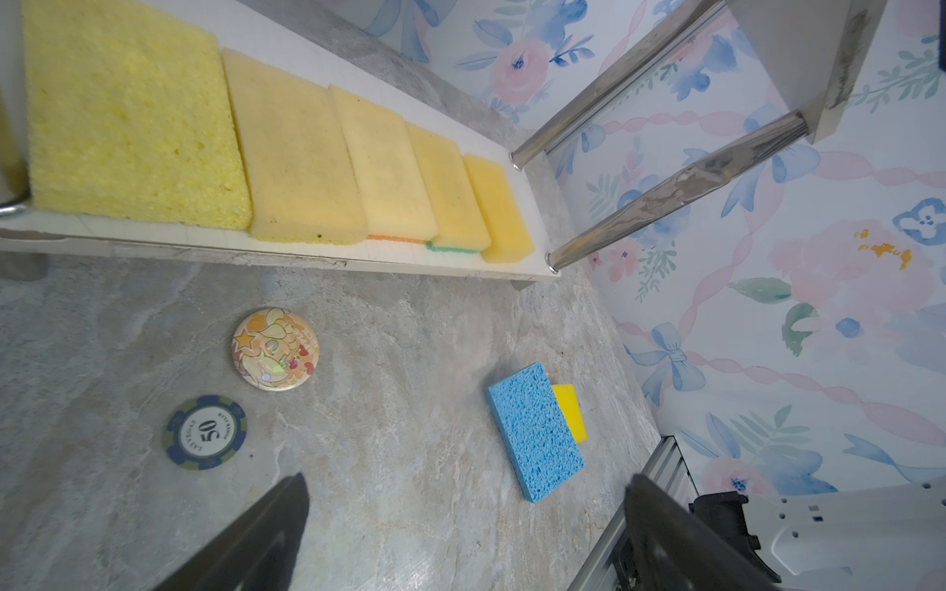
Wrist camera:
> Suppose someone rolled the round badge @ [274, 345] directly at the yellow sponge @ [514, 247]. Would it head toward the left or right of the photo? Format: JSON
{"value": "right"}
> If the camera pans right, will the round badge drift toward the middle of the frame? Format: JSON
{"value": "no"}
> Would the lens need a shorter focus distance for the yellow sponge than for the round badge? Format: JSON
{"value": "no"}
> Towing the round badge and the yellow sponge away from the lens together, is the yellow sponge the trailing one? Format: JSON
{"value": "no"}
